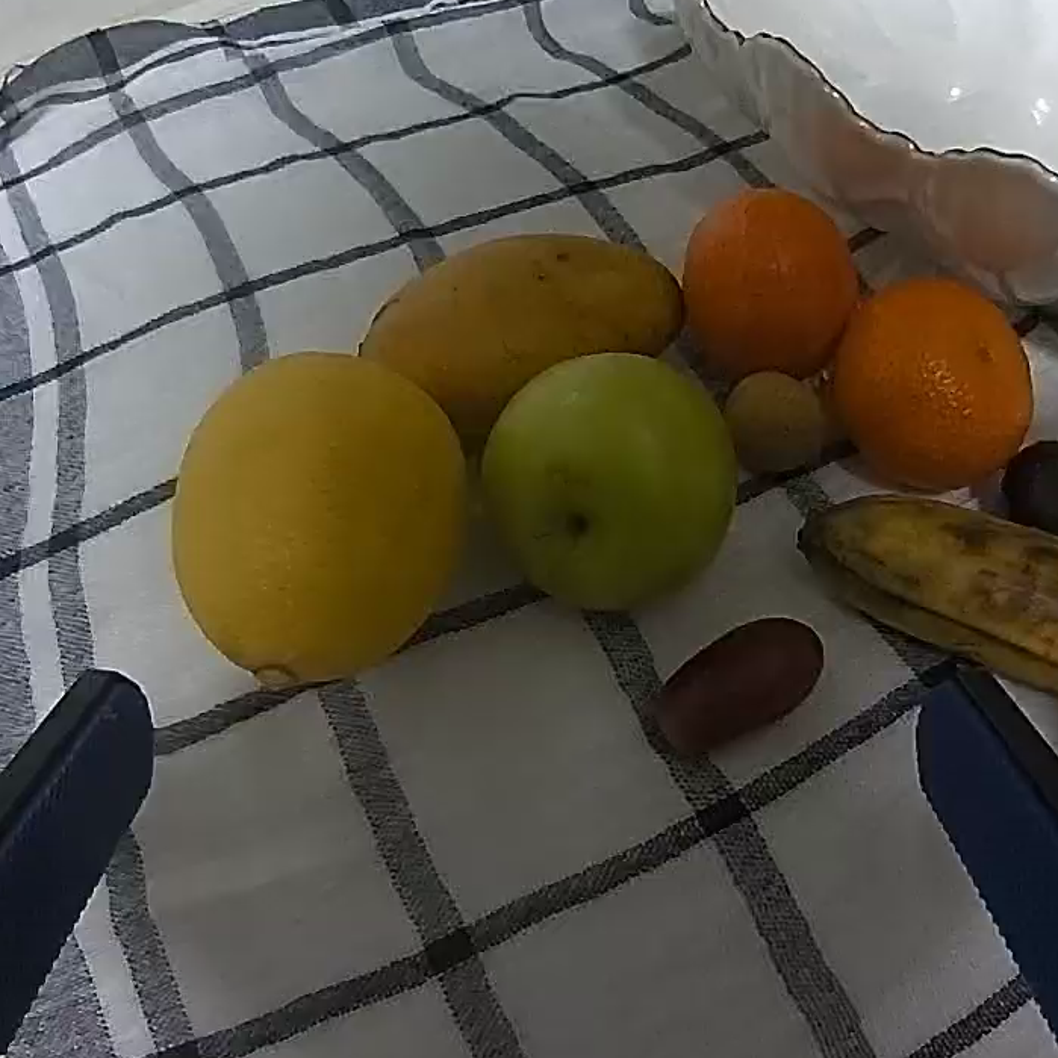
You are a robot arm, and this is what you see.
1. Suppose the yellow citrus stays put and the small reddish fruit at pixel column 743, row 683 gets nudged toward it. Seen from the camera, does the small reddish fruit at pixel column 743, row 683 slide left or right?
Left.
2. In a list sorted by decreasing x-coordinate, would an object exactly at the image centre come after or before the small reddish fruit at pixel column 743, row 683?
After.
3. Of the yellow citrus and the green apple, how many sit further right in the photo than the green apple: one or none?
None.
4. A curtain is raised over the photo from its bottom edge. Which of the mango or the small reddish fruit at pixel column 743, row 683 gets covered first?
The small reddish fruit.
